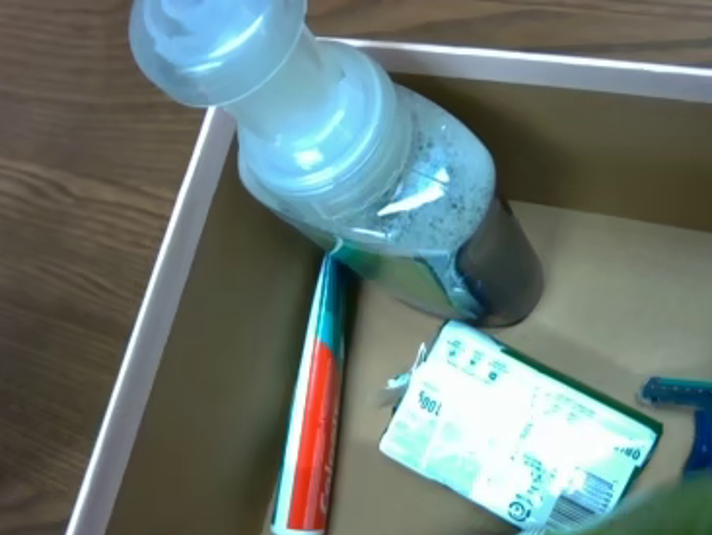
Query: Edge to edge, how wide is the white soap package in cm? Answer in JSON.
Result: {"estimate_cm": 5.4}
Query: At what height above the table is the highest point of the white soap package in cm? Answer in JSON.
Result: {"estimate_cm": 2.9}
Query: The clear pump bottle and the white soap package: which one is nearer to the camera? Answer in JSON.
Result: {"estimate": "clear pump bottle"}
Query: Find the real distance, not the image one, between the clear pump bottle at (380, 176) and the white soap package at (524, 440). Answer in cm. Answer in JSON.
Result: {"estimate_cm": 11.0}
